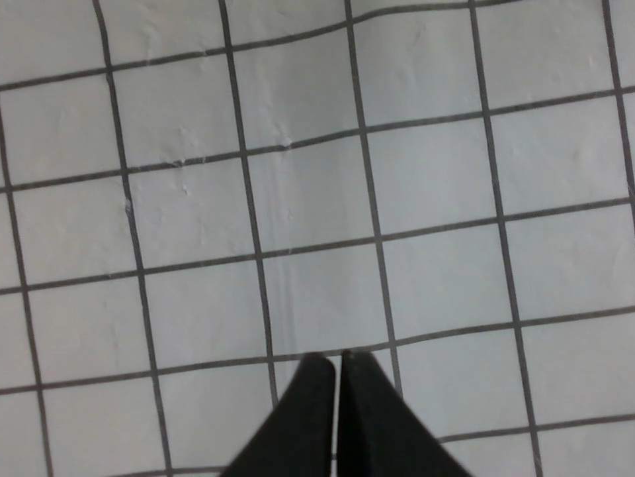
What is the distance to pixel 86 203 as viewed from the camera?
0.781ft

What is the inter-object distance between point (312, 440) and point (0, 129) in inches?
8.43

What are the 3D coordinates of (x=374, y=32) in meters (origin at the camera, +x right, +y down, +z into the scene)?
(0.021, -0.076, 0.222)

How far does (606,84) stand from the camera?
0.716 ft

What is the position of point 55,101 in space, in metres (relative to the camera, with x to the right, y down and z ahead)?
(-0.103, -0.054, 0.238)

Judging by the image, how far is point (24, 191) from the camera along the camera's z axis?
24.0cm

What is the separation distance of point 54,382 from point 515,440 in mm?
182

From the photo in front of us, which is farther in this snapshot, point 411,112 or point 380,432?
point 411,112

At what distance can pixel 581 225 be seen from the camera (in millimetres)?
221

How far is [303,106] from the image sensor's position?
8.98 inches

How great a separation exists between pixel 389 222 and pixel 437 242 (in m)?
0.019

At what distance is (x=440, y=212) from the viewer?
223mm

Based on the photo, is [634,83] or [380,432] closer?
[380,432]

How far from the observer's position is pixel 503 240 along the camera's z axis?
22.3 cm

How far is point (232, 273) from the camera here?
23.3cm

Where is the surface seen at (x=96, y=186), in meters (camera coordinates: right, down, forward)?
(-0.087, -0.020, 0.237)

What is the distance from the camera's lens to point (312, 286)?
23.0 centimetres

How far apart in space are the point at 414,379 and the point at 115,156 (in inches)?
5.72

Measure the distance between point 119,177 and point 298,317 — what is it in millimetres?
89

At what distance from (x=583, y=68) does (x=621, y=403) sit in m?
0.125

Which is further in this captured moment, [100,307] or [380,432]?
[100,307]
